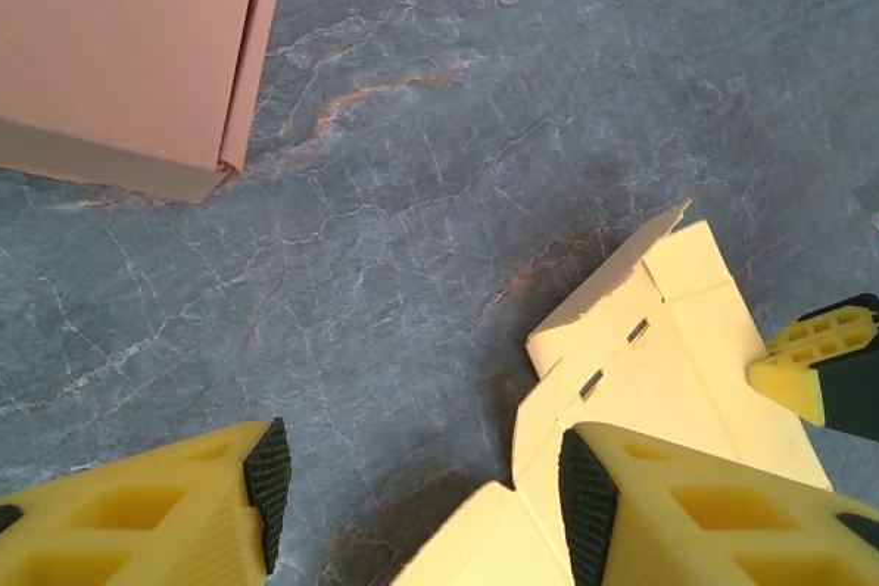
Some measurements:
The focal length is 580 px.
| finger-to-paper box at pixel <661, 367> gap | 25.7 centimetres |
